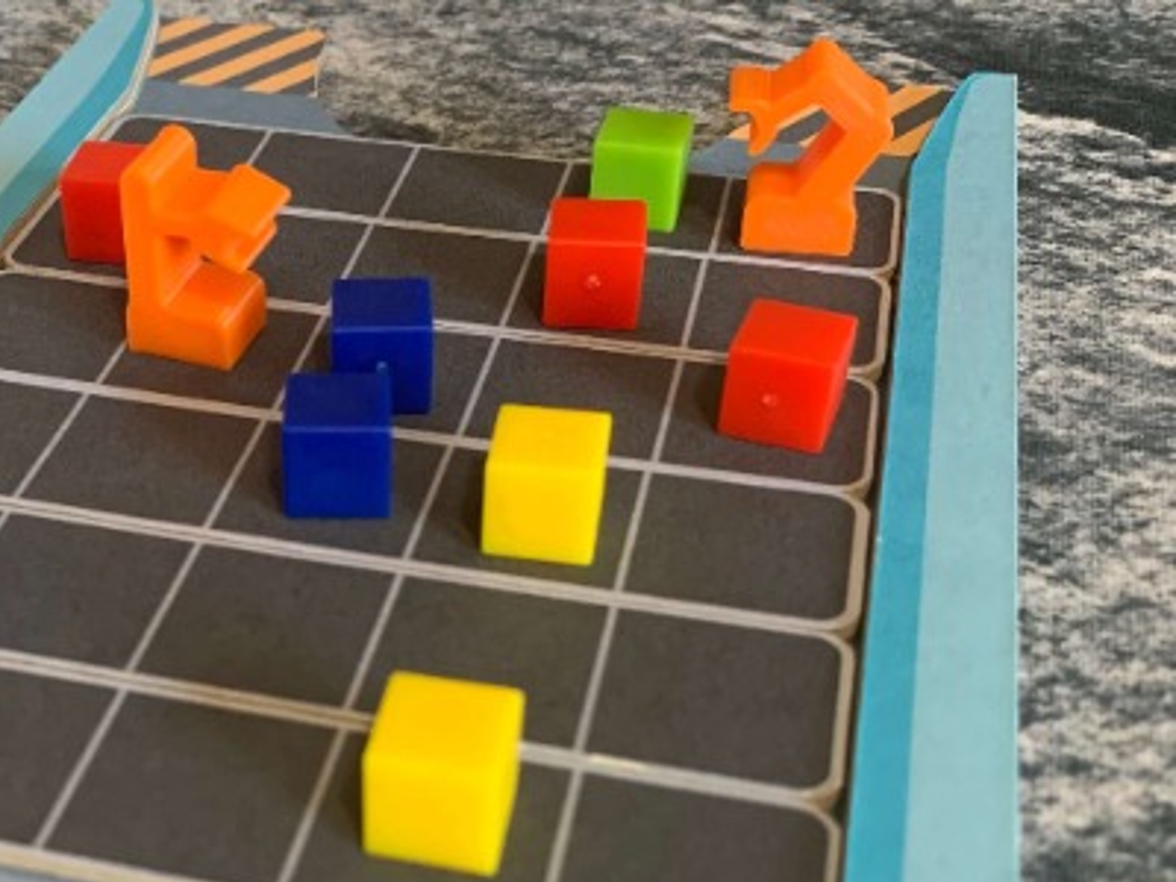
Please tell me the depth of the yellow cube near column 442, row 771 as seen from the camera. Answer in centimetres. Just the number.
17.8
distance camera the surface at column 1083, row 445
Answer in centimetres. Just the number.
22.3
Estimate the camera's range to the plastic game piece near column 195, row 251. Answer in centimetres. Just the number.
23.1
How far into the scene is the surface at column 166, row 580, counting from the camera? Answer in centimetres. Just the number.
20.5
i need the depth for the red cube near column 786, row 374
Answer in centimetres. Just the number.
21.3
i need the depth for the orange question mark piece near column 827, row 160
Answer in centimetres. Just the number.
23.9
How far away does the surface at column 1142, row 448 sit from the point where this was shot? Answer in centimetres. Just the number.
22.3
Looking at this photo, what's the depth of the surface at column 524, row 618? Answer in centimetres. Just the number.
20.0
